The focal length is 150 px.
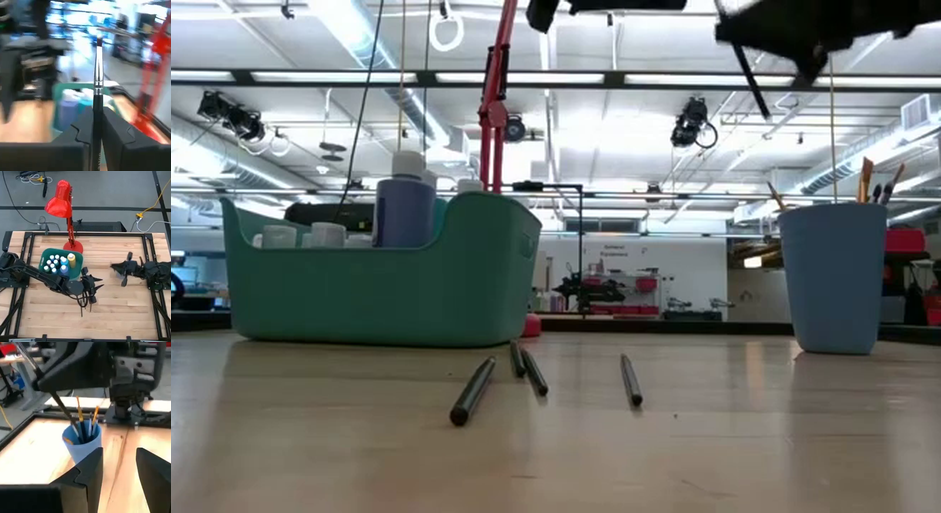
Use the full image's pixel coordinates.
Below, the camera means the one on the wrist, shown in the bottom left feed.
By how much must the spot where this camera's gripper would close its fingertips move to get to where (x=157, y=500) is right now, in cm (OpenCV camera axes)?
(0.9, 1.5, -3.8)

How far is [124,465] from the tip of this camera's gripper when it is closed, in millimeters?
303

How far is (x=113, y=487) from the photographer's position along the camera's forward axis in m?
0.347

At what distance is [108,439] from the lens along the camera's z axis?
47.8cm

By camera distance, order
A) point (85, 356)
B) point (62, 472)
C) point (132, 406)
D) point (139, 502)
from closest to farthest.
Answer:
point (85, 356), point (139, 502), point (62, 472), point (132, 406)

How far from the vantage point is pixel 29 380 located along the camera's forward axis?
2736 mm

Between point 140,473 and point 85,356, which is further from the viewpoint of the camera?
point 85,356

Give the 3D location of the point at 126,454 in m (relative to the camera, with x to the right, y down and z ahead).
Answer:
(0.113, 0.076, 0.416)

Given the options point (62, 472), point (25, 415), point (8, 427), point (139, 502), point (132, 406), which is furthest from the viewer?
point (25, 415)

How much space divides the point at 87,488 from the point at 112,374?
0.141 m

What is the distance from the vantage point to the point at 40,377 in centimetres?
14.9

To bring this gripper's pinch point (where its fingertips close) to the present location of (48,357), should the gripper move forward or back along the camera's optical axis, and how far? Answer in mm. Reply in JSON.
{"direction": "forward", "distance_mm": 122}

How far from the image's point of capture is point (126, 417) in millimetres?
505

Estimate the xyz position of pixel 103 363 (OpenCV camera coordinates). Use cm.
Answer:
(2.0, -6.9, 16.4)

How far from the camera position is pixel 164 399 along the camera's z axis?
2.165 metres

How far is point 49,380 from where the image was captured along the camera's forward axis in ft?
0.481

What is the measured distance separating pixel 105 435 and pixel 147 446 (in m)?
0.141

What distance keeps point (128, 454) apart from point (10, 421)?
93.46 inches

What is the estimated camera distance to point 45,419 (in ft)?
2.126

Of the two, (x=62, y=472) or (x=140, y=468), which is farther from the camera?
(x=62, y=472)

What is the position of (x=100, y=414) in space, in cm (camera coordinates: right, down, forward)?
(5.9, -5.1, 58.7)

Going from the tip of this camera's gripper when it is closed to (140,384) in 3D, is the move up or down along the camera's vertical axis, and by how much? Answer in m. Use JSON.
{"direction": "up", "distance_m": 0.069}

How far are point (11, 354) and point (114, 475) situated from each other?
8.305ft

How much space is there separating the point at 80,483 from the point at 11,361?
7.963 feet

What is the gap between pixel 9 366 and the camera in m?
2.914

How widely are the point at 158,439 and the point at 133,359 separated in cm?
34.4

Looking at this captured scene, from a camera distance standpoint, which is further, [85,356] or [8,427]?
[8,427]
